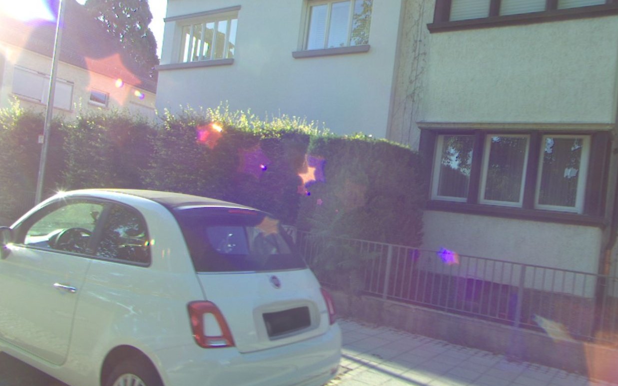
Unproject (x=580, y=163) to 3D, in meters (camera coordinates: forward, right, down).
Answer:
(8.08, 4.63, -0.50)

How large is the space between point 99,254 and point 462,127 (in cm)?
664

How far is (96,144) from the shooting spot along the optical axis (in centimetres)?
1137

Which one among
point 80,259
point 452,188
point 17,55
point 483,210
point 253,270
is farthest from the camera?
point 17,55

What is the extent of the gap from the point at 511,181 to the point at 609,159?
164 cm

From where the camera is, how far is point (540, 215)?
24.6ft

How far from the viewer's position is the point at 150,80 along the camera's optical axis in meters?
29.8

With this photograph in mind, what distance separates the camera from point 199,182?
933 centimetres

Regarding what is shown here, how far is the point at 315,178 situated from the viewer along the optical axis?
7.72m

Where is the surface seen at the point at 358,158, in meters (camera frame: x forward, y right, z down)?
(7.34, 0.74, -0.50)

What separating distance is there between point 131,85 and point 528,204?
992 inches

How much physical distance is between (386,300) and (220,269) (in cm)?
425

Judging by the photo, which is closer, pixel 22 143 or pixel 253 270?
pixel 253 270

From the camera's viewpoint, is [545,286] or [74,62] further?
[74,62]

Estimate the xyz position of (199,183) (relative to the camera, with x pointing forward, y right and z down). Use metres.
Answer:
(9.35, -2.01, -0.15)

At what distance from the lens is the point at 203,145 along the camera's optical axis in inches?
366

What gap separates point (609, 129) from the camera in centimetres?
707

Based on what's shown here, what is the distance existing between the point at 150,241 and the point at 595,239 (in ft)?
21.6

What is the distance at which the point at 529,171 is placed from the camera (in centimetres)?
770

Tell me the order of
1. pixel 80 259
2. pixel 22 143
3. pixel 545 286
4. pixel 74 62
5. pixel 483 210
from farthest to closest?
pixel 74 62, pixel 22 143, pixel 483 210, pixel 545 286, pixel 80 259

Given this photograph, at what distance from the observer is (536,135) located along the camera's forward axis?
305 inches

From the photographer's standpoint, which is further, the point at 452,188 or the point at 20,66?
the point at 20,66

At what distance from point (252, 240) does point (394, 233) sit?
4.59m
